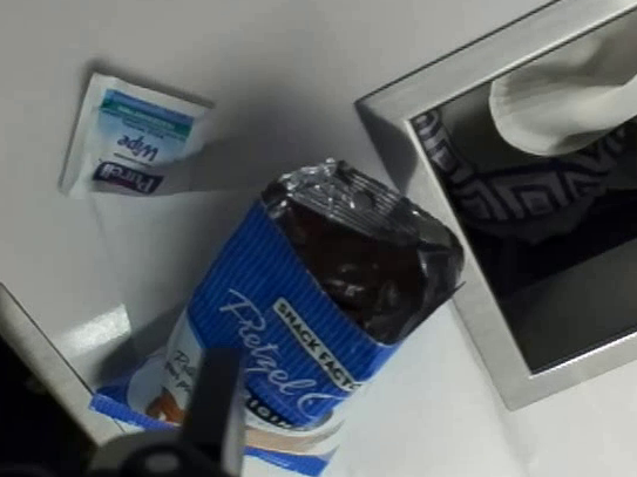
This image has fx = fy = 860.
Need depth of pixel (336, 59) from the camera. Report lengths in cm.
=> About 36.3 centimeters
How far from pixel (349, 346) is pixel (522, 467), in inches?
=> About 7.4 inches
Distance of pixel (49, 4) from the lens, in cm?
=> About 34.7 centimeters
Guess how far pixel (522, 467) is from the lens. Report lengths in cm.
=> About 44.3 centimeters
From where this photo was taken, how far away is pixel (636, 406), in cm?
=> About 45.3 centimeters
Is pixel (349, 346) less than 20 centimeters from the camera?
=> No
